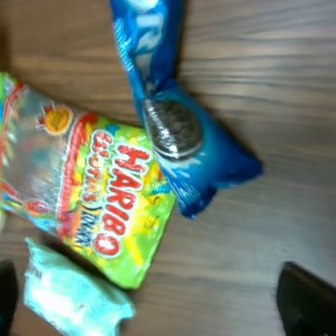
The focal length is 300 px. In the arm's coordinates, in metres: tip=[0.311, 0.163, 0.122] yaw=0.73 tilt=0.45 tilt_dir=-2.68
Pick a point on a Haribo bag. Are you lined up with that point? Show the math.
Haribo bag: at (83, 201)
Where the gripper would land: (217, 177)
Offset right in the picture ~ -0.108 m
Offset up in the picture ~ -0.040 m
Picture right, in the arm's axes = (cos(yaw), sin(yaw)) = (cos(0.73), sin(0.73)) = (0.745, 0.667)
Picture up, in the arm's axes = (-sin(yaw), cos(yaw)) = (-0.667, 0.745)
Move = offset right * picture right + offset up * picture up = -0.108 * (0.745, 0.667) + (-0.040) * (-0.667, 0.745) = (-0.054, -0.102) m
Goal = tip + move = (0.311, 0.163) + (-0.054, -0.102) = (0.257, 0.061) m
Distance to move = sqrt((-0.054)**2 + (-0.102)**2) = 0.115 m
Lined up (within 0.02 m)? 0.115 >= 0.02, so no
